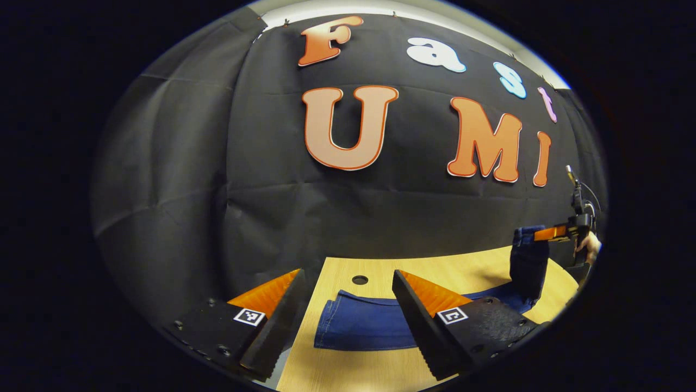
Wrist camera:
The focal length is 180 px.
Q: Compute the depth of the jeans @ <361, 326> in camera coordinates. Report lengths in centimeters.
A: I'd say 30.9 cm.
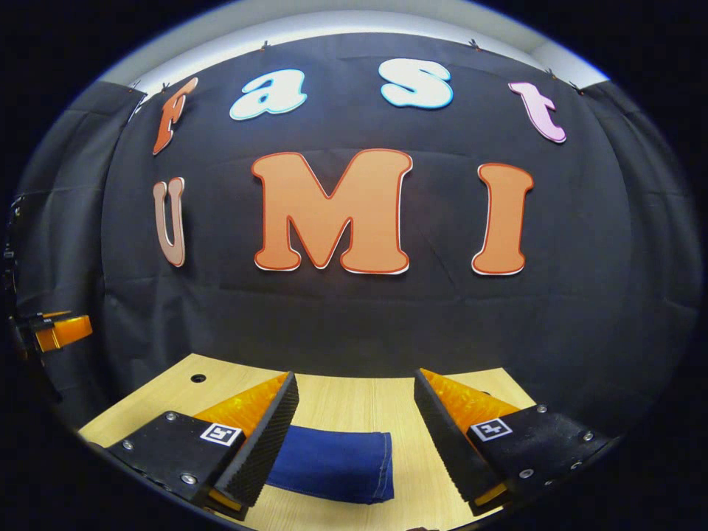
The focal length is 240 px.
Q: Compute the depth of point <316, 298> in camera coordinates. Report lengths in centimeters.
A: I'd say 59.4 cm.
